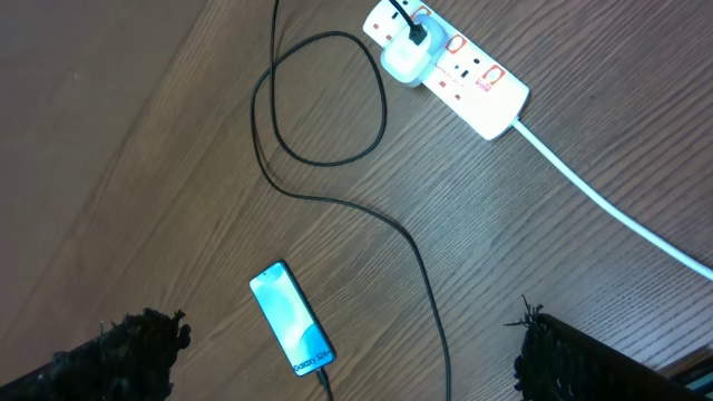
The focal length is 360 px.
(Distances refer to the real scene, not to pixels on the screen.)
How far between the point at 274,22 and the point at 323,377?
507 millimetres

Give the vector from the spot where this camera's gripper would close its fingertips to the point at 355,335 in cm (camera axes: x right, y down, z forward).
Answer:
(0.4, 14.9, 39.1)

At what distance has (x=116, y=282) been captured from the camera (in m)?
0.69

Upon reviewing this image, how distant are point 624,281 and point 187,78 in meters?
0.65

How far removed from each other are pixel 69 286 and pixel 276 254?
553 mm

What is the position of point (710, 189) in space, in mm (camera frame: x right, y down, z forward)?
(325, -8, 326)

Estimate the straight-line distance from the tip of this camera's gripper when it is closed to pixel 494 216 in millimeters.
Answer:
349

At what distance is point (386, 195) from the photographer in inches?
17.98

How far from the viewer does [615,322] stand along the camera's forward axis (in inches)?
14.29

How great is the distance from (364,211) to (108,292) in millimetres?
577

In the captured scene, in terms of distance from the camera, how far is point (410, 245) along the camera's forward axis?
447 mm

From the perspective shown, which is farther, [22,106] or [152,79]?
[152,79]

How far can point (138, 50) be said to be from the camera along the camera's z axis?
55.1cm

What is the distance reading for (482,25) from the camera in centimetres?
39.8

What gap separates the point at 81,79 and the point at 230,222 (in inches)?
11.86

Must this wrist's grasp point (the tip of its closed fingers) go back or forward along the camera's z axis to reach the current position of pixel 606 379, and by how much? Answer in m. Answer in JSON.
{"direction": "back", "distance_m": 0.028}

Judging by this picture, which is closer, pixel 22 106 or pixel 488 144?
pixel 488 144

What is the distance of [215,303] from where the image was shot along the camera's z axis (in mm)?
588

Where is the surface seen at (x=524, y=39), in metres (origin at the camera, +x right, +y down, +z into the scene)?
(0.182, -0.170, 0.382)

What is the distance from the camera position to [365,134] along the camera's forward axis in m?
0.46

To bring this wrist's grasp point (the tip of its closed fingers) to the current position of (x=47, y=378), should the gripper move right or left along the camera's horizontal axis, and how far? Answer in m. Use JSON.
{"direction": "left", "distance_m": 0.050}

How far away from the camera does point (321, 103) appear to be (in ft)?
1.60

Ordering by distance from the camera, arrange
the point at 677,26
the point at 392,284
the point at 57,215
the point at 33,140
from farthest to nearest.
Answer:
1. the point at 57,215
2. the point at 33,140
3. the point at 392,284
4. the point at 677,26

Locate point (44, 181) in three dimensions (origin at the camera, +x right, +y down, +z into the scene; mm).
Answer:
(-538, -31, 623)

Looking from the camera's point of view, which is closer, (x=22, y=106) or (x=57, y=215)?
(x=22, y=106)

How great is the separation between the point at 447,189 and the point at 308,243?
20.6cm

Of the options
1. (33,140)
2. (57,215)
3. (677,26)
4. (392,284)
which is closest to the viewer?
(677,26)
